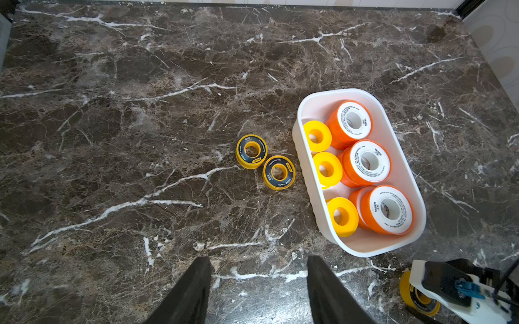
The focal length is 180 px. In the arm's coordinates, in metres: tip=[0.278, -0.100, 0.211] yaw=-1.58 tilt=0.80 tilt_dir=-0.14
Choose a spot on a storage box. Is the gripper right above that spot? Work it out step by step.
Storage box: pixel (304, 173)
Where the gripper would land: (239, 239)
Gap right in the image ≈ 0.107 m
Gap up in the image ≈ 0.098 m
Image right, in the arm's axes = (cos(yaw), sin(yaw)) = (cos(-1.58), sin(-1.58)) = (-0.009, -1.000)
Image up, in the arm's axes = (-sin(yaw), cos(yaw)) = (1.000, -0.009)
Move = gap right × image right + gap up × image up = 0.107 × (-0.009, -1.000) + 0.098 × (1.000, -0.009) = (0.097, -0.108) m
Target = tip + move = (0.278, -0.100) + (0.097, -0.108) = (0.375, -0.208) m
Length of the move = √(0.097² + (-0.108)²) = 0.145 m
Lined up (within 0.02 m)? 0.145 ≥ 0.02, so no
